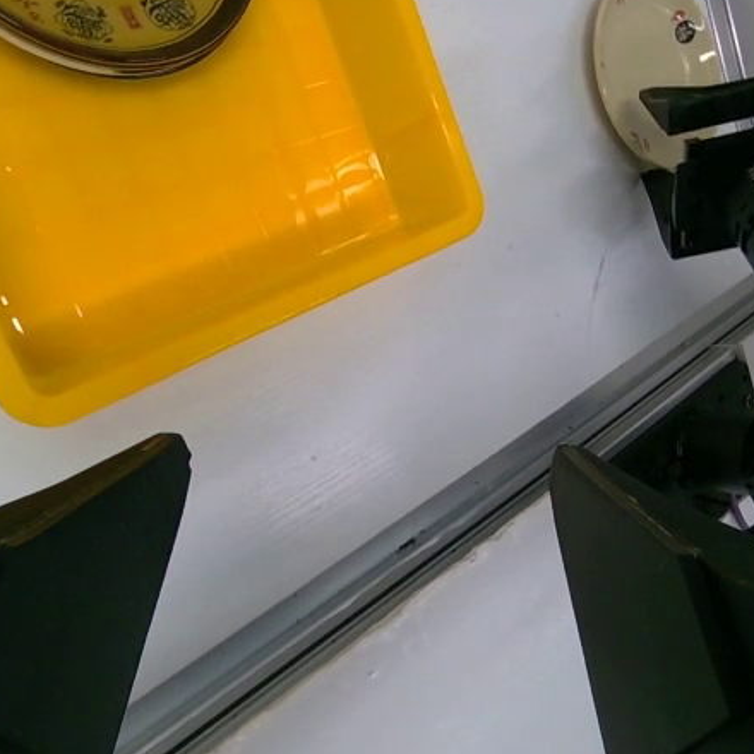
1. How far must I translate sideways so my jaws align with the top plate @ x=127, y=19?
left 11.2 cm
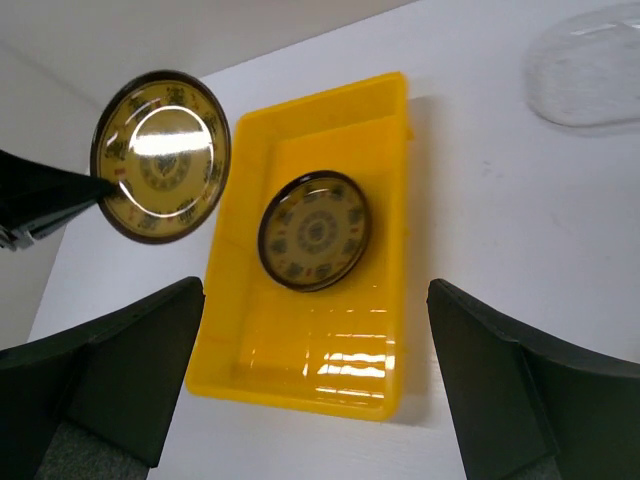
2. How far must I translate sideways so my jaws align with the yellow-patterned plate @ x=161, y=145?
left 14.4 cm
